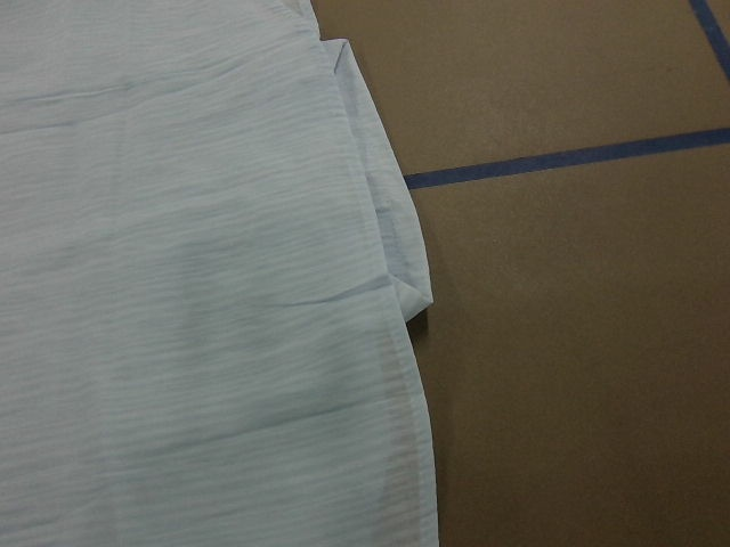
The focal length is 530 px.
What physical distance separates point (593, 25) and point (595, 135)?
0.286 ft

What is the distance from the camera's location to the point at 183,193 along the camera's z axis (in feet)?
1.02

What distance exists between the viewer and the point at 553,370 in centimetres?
24.7

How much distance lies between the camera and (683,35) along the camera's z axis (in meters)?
0.32

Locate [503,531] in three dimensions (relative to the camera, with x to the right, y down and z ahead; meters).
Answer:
(0.058, 0.110, 0.223)

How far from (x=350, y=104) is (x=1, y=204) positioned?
228 mm

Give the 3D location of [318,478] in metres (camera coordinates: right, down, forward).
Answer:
(-0.022, 0.094, 0.241)

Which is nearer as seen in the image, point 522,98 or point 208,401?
point 208,401

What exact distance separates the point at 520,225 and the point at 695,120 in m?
0.12

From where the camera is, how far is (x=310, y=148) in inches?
12.53

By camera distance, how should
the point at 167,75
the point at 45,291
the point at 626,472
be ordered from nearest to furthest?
the point at 626,472
the point at 45,291
the point at 167,75

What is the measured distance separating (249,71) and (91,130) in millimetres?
111

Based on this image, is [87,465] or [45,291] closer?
[87,465]

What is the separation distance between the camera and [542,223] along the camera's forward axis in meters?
0.28

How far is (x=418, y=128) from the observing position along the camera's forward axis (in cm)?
31.8

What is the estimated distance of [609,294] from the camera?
0.26 m

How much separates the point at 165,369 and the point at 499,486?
0.17m

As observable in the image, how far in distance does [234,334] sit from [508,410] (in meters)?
0.14

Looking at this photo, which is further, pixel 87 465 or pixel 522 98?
pixel 522 98

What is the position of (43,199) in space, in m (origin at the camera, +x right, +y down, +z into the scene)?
(-0.200, -0.045, 0.327)

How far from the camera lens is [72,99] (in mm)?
366

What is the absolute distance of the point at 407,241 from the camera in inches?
11.06

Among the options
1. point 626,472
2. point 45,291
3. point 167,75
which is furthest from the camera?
point 167,75
